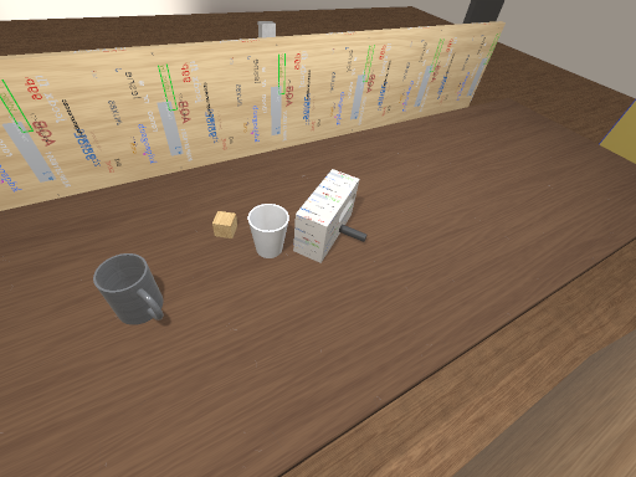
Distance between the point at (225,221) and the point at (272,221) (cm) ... 9.3
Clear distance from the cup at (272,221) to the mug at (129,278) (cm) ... 17.2
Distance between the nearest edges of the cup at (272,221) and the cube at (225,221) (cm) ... 4.8
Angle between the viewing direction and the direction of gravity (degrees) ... 43
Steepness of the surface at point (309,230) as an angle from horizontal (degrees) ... 90
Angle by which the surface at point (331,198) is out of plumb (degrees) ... 90
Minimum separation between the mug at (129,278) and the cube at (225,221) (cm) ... 15.2
